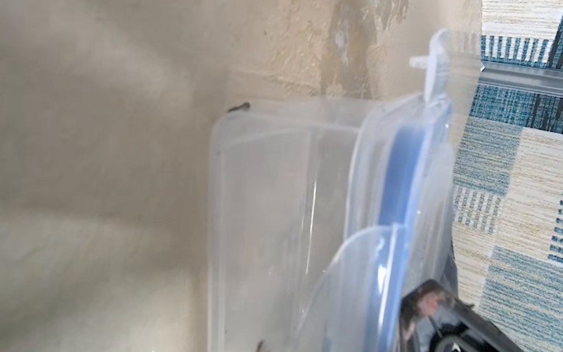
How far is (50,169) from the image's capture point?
0.075 meters

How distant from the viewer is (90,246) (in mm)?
84

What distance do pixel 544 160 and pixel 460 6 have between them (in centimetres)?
39.8

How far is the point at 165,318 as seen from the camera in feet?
0.352

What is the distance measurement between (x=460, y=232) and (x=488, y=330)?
594mm

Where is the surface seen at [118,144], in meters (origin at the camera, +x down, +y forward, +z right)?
(-0.007, 0.085, -0.034)

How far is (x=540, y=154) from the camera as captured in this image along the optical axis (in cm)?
59.3

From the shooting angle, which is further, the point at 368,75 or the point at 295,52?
the point at 368,75

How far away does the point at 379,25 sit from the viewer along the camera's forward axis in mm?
192

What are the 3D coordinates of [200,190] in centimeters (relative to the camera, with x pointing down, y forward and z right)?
(0.4, 10.7, -2.2)

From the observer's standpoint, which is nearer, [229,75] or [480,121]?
[229,75]

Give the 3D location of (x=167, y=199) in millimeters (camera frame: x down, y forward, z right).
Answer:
(5, 98, -28)

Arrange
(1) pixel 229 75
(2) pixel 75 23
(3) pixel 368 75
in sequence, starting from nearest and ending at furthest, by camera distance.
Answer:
(2) pixel 75 23
(1) pixel 229 75
(3) pixel 368 75

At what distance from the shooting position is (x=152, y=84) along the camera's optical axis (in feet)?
0.289

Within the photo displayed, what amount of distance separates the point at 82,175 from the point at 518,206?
0.697 m

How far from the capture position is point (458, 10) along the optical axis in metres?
0.347

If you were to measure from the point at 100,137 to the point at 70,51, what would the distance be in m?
0.016

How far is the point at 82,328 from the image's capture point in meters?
0.087

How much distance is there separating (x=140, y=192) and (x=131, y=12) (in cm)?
3.7

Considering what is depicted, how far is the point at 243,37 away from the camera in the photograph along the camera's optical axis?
10.9 centimetres

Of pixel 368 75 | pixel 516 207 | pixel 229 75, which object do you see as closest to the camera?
pixel 229 75

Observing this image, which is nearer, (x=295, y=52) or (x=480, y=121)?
(x=295, y=52)
